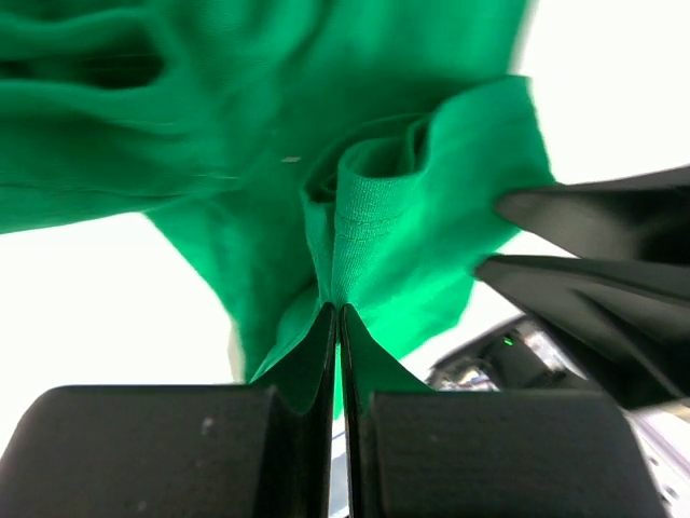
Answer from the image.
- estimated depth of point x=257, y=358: 22 centimeters
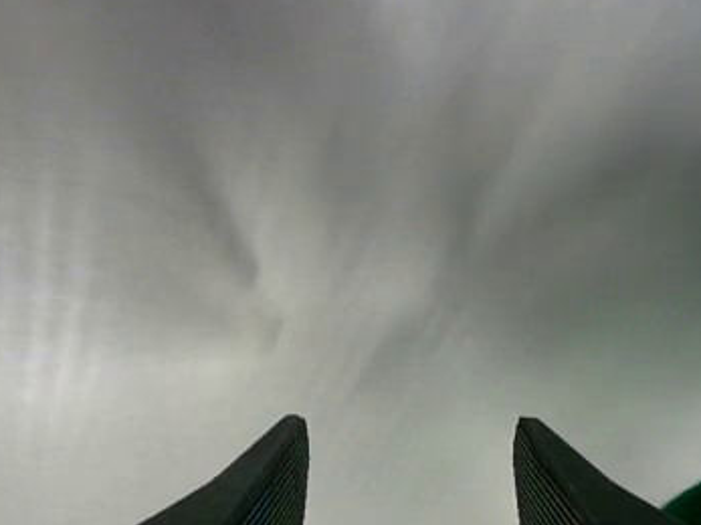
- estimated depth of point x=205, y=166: 12 centimeters
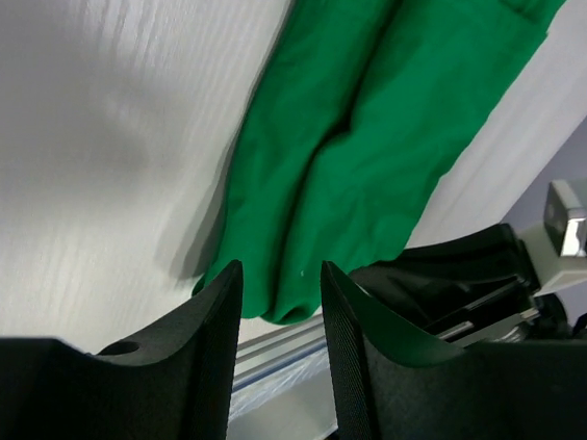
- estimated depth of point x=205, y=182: 18 centimeters
